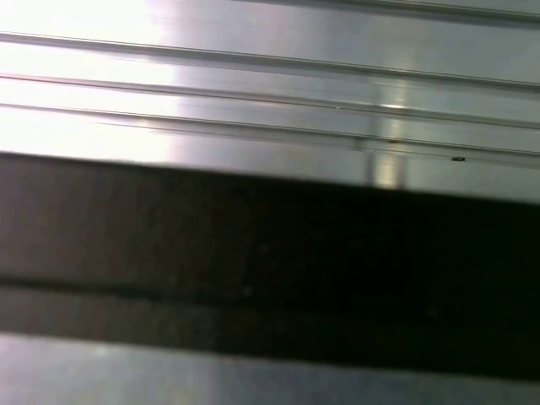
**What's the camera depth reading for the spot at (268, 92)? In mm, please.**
199

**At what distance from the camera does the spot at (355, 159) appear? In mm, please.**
200

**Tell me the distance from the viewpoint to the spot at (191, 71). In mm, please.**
198

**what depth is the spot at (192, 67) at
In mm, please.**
198

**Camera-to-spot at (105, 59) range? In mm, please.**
197

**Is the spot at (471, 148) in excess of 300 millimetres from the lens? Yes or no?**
no

